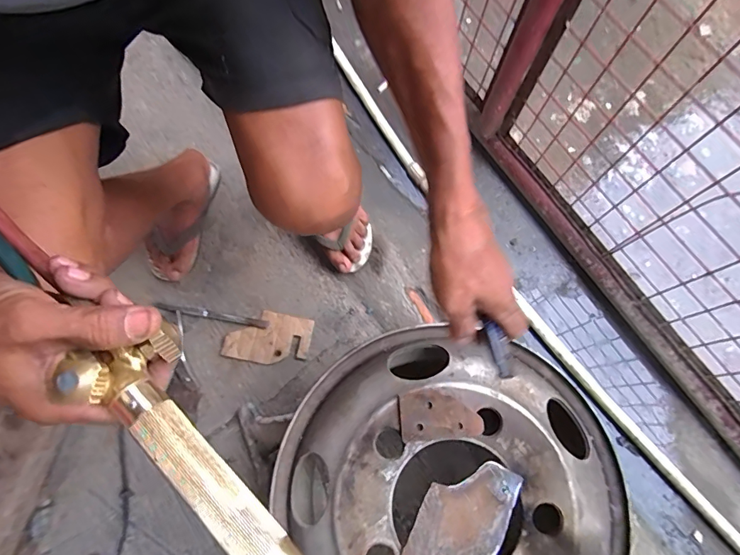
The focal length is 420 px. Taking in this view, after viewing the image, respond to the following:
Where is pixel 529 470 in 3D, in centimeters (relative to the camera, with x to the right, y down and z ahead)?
(18.8, 22.8, 50.1)

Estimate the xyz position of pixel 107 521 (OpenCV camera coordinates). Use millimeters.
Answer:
(-412, 382, 666)

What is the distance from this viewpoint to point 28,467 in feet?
1.794

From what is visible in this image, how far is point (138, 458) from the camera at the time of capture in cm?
69.7

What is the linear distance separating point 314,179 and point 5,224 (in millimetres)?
222

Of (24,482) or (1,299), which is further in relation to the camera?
(24,482)

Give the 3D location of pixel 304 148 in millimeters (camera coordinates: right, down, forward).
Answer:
(-52, -102, 337)

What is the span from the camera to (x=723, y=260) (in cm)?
57.5

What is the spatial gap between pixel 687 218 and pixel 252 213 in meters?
0.724

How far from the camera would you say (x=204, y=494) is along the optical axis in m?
0.227

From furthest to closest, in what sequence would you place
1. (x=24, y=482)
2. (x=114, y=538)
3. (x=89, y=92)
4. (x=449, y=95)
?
(x=114, y=538), (x=24, y=482), (x=89, y=92), (x=449, y=95)

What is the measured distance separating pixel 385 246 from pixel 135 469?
1.842ft

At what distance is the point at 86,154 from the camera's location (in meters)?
0.448

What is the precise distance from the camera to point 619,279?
2.481ft

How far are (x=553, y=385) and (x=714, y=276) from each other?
0.282 meters

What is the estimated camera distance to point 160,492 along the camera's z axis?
68.0 cm

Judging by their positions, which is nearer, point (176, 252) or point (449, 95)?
point (449, 95)

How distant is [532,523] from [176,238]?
70.1 centimetres

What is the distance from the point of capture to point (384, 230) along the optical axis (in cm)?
80.8

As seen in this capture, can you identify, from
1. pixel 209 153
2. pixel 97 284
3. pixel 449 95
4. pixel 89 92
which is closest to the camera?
pixel 97 284

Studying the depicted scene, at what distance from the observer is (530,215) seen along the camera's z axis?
2.764 ft

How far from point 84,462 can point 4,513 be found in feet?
0.430

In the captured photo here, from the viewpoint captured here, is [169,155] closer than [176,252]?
No
